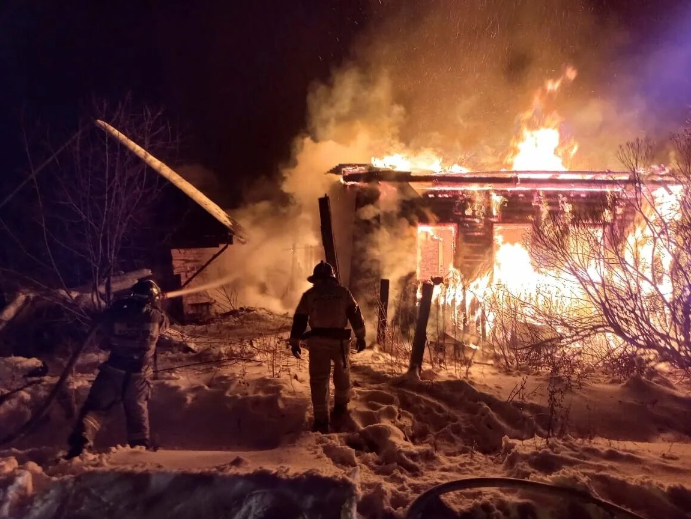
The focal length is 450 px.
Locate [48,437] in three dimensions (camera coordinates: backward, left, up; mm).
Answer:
(-5411, 3539, -2117)

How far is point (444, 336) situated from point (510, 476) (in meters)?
4.01

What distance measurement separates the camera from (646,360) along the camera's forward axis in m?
5.97

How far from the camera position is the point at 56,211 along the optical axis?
10286 mm

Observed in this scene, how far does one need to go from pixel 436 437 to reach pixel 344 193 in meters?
9.76

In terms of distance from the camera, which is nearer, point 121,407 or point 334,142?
point 121,407

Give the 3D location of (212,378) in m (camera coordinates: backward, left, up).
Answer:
(-6.58, 1.93, -1.73)

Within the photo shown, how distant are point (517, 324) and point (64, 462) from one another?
618cm

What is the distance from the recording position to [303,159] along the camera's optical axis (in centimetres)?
1817

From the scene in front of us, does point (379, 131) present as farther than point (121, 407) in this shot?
Yes

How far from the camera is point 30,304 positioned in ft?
28.4

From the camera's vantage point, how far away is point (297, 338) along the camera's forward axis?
17.6 ft

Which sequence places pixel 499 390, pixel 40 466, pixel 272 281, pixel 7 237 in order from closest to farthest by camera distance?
1. pixel 40 466
2. pixel 499 390
3. pixel 7 237
4. pixel 272 281

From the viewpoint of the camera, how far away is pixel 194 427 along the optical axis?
5.69 metres

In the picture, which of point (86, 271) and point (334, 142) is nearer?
point (86, 271)

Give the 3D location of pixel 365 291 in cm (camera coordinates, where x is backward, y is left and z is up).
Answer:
(-1093, -49, -77)

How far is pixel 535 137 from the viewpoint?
46.3 ft

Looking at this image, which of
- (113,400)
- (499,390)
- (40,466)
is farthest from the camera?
(499,390)

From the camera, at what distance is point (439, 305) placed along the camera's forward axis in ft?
30.0

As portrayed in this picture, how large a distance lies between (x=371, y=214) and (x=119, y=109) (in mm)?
5870

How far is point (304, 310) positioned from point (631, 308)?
3.69 metres

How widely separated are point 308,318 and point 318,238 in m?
11.3

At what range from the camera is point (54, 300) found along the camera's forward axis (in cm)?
697
